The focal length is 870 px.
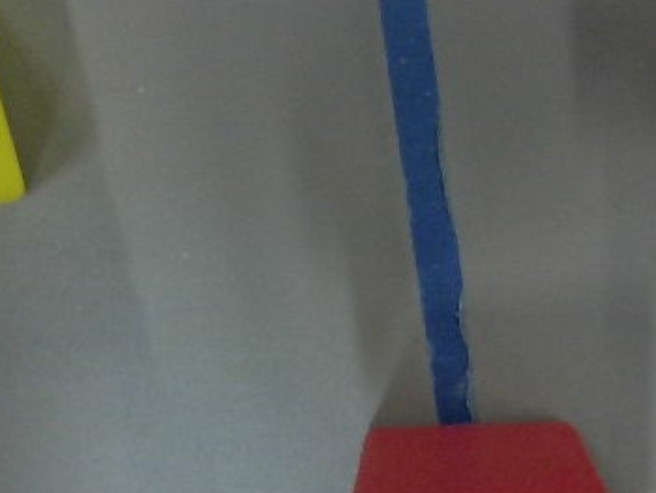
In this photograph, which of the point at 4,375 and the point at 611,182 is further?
the point at 4,375

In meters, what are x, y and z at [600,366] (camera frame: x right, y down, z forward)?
(0.062, 0.027, 0.191)

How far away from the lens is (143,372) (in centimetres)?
20.4

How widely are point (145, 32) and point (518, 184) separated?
85 millimetres

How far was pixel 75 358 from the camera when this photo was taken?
0.205 m

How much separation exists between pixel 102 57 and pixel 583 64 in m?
0.102

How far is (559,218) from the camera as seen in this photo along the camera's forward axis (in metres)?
0.188

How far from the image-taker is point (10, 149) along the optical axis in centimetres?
19.4

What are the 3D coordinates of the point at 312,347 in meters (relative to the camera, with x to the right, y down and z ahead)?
(-0.004, 0.023, 0.199)

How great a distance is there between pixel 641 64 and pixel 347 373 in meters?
0.094

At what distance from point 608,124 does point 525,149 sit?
0.018 m

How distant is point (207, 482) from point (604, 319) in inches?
3.91

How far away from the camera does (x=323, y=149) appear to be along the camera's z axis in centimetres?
19.2

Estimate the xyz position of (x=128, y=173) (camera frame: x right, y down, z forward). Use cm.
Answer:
(-4.3, -1.6, 19.7)

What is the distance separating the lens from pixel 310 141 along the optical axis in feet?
0.631

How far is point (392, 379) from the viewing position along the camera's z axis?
0.648 feet

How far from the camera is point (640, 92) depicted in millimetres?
183

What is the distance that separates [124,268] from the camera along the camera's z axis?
201 mm

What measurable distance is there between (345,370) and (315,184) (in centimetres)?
4.2
